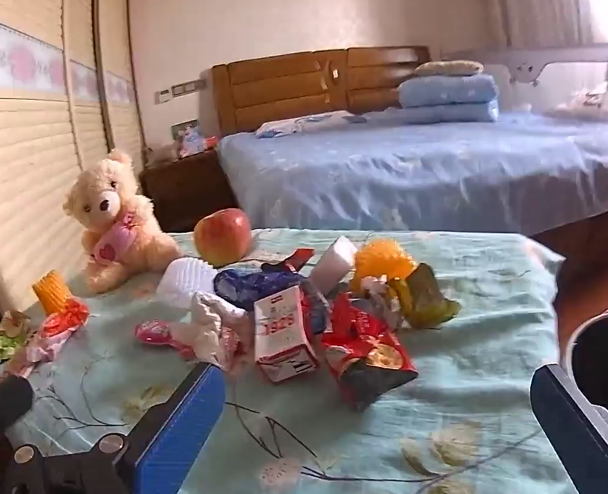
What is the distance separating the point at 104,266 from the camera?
0.539 meters

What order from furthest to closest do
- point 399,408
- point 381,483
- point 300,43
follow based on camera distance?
1. point 300,43
2. point 399,408
3. point 381,483

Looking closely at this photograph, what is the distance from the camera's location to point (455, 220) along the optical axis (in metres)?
0.726

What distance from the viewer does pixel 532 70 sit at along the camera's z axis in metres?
1.754

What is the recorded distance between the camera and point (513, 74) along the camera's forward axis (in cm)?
191.1

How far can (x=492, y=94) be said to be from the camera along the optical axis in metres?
1.575

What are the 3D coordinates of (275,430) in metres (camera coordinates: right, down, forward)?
(-0.028, 0.146, 0.269)

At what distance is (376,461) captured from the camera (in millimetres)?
218

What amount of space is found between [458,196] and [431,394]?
22.33 inches

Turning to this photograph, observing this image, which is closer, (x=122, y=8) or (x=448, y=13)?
(x=122, y=8)

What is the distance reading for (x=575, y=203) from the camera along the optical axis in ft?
2.632

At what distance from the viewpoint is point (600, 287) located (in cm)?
99.5

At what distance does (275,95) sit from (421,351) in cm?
255.6

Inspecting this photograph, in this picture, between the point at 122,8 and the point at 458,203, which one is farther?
the point at 122,8

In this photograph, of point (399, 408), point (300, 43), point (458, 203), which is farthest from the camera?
point (300, 43)

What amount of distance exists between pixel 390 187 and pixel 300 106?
2.085 m

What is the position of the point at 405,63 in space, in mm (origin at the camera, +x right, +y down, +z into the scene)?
(784, -1551, 2718)

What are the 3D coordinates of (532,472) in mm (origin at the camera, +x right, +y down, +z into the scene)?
(134, 141, 161)

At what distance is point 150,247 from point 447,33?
328.1cm

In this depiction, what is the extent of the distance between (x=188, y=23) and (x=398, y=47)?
1.708 meters

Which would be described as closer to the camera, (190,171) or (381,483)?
(381,483)

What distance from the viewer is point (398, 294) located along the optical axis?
0.328 m

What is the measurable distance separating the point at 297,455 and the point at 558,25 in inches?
125.18
